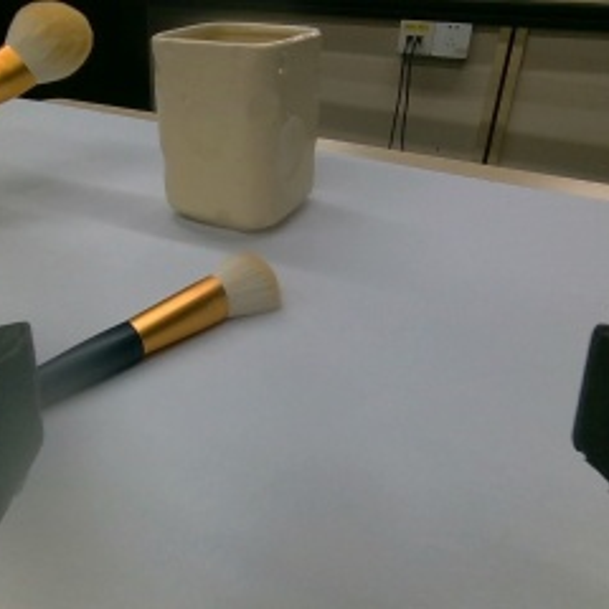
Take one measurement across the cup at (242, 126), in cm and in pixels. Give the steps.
Actual size: about 9.5 cm
Endpoints: (158, 126), (315, 126)
Apparent size = 315 - 158 = 157 px
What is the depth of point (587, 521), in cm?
17.1
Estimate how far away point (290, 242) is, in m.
0.33
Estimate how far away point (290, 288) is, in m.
0.29
